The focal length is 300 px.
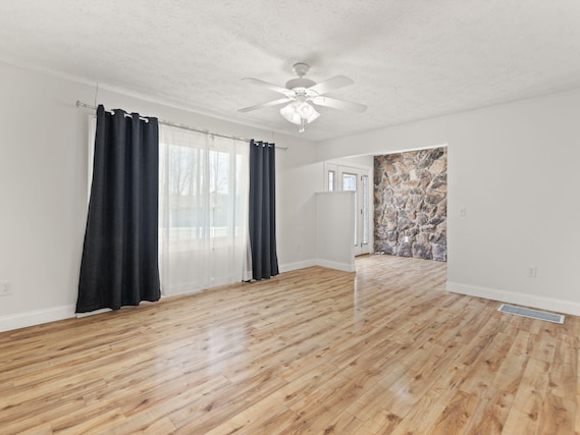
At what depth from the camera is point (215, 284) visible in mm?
4391

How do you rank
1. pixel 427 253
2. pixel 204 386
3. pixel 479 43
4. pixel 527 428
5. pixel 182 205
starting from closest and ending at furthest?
pixel 527 428, pixel 204 386, pixel 479 43, pixel 182 205, pixel 427 253

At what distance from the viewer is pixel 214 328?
2949mm

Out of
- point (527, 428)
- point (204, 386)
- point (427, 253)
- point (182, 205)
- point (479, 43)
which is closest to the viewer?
point (527, 428)

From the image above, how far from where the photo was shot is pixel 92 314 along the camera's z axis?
11.0 ft

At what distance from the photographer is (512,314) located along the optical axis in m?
3.23

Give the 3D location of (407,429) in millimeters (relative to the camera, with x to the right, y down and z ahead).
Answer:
(632, 1140, 1578)

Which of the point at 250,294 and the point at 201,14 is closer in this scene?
the point at 201,14

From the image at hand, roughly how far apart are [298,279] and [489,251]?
2.76m

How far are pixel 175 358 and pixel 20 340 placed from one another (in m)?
1.52

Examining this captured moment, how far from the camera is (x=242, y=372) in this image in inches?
85.3

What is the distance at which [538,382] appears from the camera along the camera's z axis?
1.96 metres

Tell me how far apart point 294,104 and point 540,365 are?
2.95 m

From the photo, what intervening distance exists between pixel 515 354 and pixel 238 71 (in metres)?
3.53

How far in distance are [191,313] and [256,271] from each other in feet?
4.97

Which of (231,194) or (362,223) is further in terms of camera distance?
(362,223)

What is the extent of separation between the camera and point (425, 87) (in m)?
3.24

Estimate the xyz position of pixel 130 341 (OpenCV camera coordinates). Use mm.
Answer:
(-1397, 1096, 2695)

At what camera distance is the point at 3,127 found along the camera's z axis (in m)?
2.93

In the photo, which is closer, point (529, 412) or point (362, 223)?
point (529, 412)

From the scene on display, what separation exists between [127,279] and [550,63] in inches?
193

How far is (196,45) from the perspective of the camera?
2521 millimetres

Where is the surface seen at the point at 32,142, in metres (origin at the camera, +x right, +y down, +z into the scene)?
(-2.54, -0.75, 3.06)
